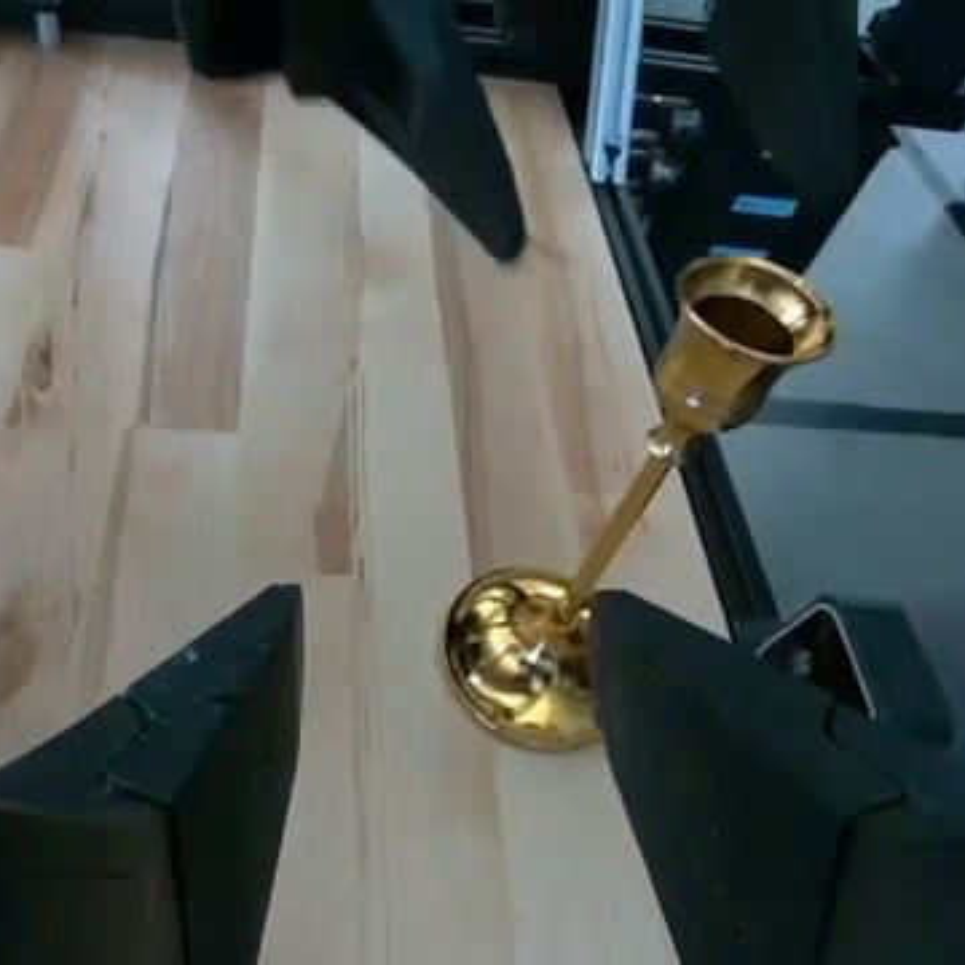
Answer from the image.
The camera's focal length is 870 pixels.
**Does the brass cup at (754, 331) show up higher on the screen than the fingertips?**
Yes.

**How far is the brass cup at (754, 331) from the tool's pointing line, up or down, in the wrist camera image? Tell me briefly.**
Offset is 2.5 centimetres up.

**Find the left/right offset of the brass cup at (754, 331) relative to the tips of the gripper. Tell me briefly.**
Approximately 7.0 centimetres to the right.

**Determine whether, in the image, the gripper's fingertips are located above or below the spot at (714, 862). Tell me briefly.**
The gripper's fingertips appear above the spot at (714, 862) in the image.

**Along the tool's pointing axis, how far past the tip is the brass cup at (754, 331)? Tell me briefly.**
8.5 centimetres in the pointing direction.

